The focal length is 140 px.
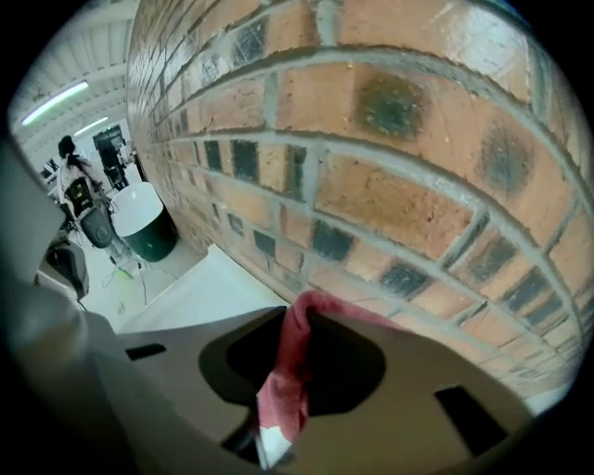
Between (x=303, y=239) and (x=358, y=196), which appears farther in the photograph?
(x=303, y=239)

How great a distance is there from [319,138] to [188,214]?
59.0cm

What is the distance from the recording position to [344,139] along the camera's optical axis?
75 millimetres

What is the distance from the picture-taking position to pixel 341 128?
0.072 meters

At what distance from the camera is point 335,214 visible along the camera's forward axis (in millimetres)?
110

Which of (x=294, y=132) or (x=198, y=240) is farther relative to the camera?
(x=198, y=240)

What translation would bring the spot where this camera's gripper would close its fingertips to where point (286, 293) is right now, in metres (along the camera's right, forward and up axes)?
(-0.013, 0.171, -0.068)

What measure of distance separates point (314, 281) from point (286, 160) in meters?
0.150

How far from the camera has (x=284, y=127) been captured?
0.091 m

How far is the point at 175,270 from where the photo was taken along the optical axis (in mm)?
1224

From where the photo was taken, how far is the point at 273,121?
0.302 feet

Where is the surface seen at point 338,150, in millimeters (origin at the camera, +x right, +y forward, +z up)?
(27, 81, 55)

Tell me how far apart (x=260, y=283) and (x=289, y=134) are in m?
0.334

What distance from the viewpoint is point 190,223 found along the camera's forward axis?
1.749 feet

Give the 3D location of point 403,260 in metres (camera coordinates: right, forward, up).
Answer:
(0.084, 0.093, -0.020)

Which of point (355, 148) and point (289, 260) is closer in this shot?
point (355, 148)

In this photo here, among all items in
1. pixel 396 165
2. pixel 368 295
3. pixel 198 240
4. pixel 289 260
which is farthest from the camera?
pixel 198 240

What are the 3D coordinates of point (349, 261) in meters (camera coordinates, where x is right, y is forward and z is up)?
(0.051, 0.128, -0.025)

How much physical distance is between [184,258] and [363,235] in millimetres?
1777

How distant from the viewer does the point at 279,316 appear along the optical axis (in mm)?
93

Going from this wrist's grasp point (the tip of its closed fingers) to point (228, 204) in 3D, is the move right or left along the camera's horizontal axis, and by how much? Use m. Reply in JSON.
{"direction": "left", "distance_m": 0.101}

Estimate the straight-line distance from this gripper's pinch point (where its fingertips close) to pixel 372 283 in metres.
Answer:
0.085

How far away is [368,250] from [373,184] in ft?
0.182

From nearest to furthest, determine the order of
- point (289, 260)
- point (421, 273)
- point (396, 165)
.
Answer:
point (396, 165) < point (421, 273) < point (289, 260)

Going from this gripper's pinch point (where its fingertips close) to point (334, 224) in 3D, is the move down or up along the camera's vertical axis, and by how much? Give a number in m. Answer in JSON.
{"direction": "up", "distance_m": 0.062}

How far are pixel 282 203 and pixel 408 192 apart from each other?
0.352 feet

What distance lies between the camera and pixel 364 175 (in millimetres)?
81
